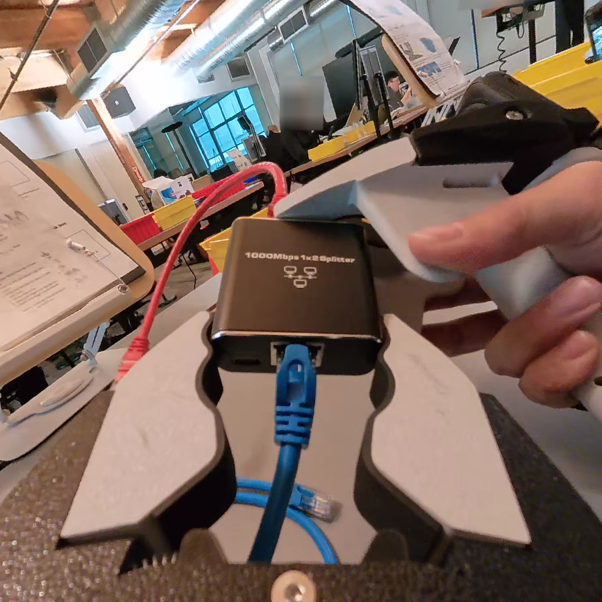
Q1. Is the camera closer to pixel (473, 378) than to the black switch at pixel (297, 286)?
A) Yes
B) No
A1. B

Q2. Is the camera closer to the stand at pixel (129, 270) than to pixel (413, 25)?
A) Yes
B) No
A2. A

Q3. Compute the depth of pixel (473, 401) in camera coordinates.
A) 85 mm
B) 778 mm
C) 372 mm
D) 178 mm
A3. A

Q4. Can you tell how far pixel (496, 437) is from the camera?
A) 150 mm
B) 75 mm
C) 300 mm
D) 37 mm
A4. B

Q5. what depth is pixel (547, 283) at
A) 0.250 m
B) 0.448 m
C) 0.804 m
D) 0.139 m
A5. D

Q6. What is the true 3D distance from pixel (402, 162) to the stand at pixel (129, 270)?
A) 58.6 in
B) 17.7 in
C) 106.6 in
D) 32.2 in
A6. B

